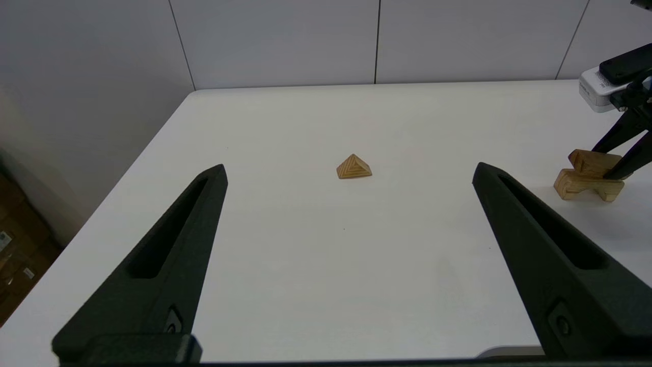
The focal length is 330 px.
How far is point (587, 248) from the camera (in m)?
0.080
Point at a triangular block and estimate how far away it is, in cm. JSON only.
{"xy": [354, 167], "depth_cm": 46.0}
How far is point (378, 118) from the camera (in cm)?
59.3
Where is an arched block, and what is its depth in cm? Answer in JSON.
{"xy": [586, 186], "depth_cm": 40.1}
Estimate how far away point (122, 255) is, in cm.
36.5
